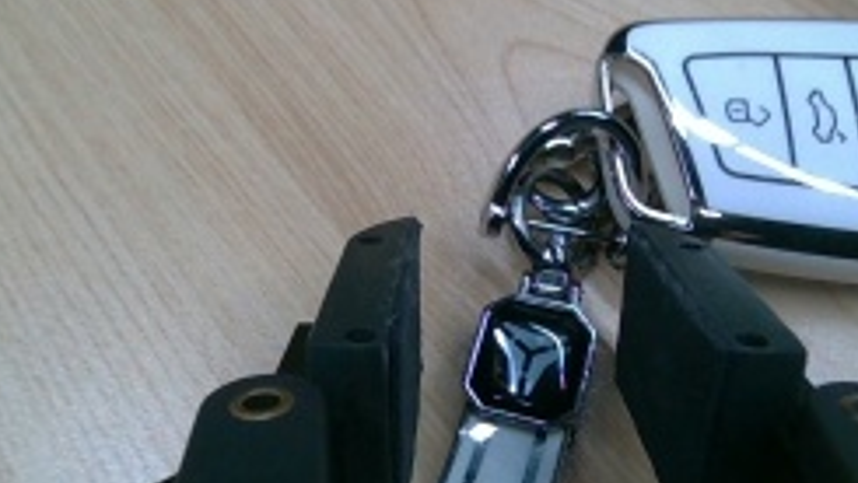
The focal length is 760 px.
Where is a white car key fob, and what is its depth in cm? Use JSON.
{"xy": [856, 145], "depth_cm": 10.4}
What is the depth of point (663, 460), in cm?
8.0
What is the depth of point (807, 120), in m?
0.106
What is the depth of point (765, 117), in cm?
10.6
